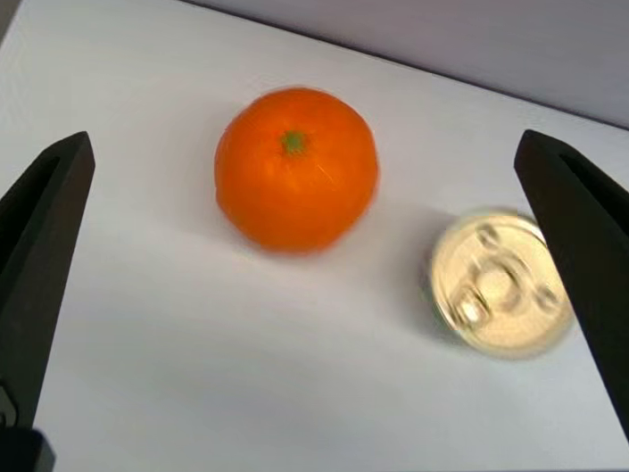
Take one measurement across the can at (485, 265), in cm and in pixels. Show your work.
Physical size ≈ 6.6 cm
Edges: (466, 216), (522, 356)
Apparent size = √((522 - 466)² + (356 - 216)²) = 151 px
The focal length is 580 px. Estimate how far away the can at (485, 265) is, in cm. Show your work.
Distance from the camera = focal length · physical size / apparent size = 580 · 6.6 / 151 = 25.4 cm
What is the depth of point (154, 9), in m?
0.334
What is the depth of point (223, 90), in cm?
32.1
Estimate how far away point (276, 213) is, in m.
0.240
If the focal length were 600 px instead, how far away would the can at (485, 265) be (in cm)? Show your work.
Distance from the camera = focal length · physical size / apparent size = 600 · 6.6 / 151 = 26.2 cm
